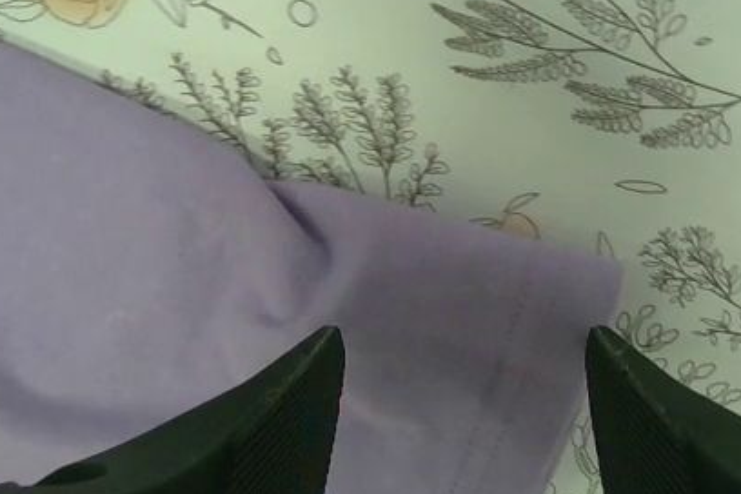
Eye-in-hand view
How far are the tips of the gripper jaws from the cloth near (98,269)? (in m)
0.10

